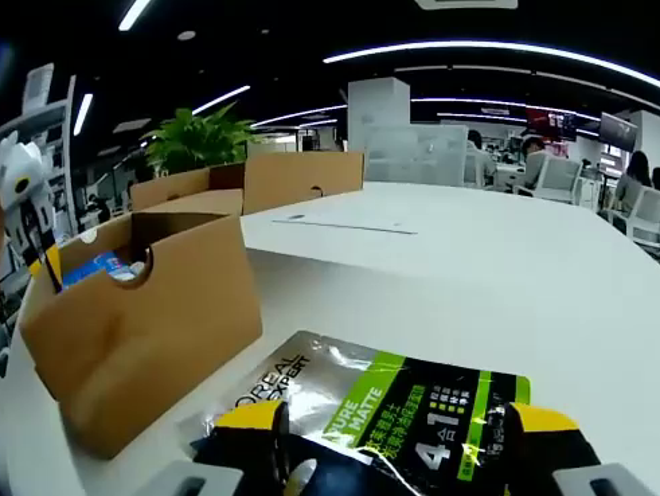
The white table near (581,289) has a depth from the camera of 20.4 centimetres.
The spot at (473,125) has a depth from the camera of 450.0 centimetres.
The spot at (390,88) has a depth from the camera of 487.8 centimetres.
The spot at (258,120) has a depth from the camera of 513.0 centimetres.
